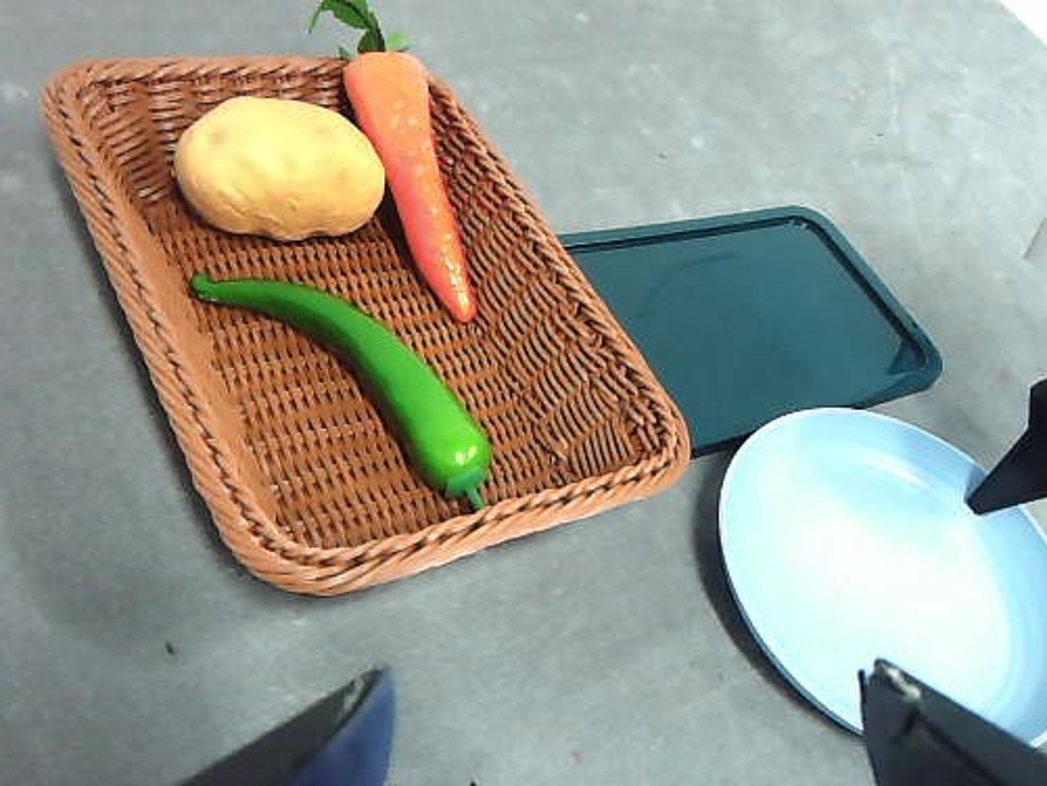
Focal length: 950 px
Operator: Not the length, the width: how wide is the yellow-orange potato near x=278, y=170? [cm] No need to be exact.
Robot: 6 cm
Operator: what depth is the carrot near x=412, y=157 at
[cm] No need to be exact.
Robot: 46 cm
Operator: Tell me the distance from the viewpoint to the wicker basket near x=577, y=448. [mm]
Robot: 439 mm
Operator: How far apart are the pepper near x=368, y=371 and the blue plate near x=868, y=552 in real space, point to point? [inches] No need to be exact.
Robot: 10 in
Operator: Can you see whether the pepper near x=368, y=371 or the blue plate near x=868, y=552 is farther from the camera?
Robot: the blue plate
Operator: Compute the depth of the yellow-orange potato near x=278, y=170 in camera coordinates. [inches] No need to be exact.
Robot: 17 in
